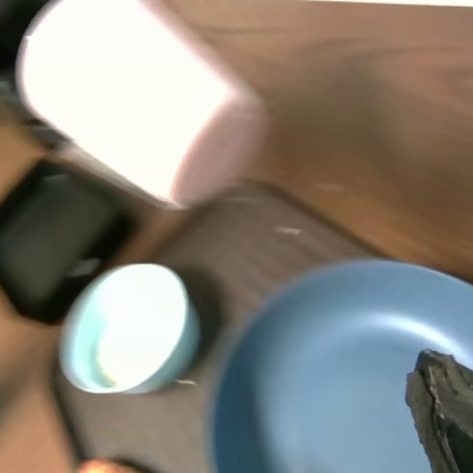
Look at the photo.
Teleop check: in the wrist view, should I jog up or down to line up with the plate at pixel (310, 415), and how far? [cm]
17.0 centimetres down

is the bowl at pixel (129, 339) on the gripper's right side
nope

Tell me which way, left or right, the TCP should go for the plate.
right

How far is the bowl at pixel (129, 339) from where the picture was taken? [cm]
40.7 centimetres

